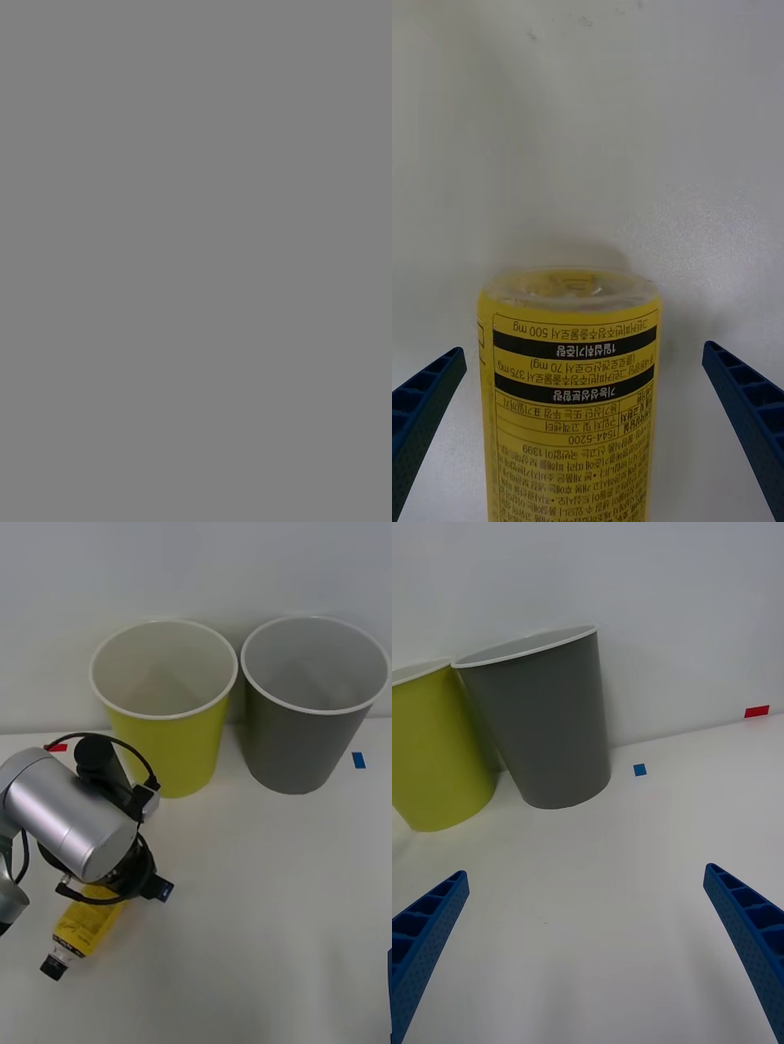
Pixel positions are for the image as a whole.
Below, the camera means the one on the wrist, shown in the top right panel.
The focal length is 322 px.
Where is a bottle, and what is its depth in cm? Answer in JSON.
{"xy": [570, 408], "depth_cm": 8.9}
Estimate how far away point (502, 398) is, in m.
0.095
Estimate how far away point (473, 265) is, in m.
0.147
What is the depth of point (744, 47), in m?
0.128
